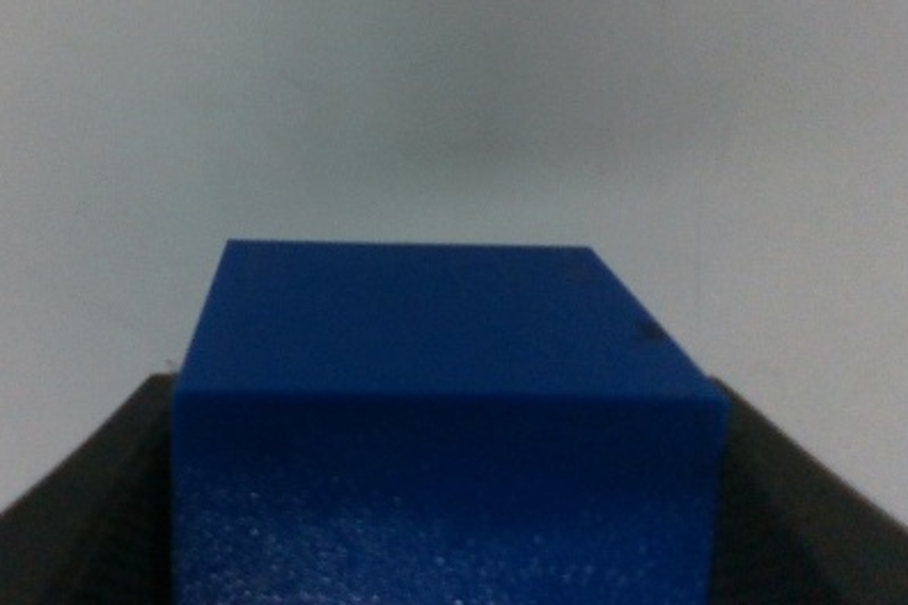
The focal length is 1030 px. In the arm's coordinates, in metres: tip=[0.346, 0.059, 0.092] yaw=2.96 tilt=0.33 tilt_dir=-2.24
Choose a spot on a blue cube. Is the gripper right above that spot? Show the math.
Blue cube: pixel (439, 399)
Going straight down, the gripper lands at: (413, 477)
Offset right in the picture ~ 0.001 m
Offset up in the picture ~ 0.011 m
Picture right, in the arm's axes = (cos(yaw), sin(yaw)) = (cos(2.96), sin(2.96)) = (-0.984, 0.181)
Picture up, in the arm's axes = (-sin(yaw), cos(yaw)) = (-0.181, -0.984)
Move = offset right * picture right + offset up * picture up = 0.001 * (-0.984, 0.181) + 0.011 * (-0.181, -0.984) = (-0.003, -0.011) m
Target = tip + move = (0.346, 0.059) + (-0.003, -0.011) = (0.343, 0.048) m
Distance to move = sqrt((-0.003)**2 + (-0.011)**2) = 0.011 m
Lined up (within 0.02 m)? 0.011 < 0.02, so yes
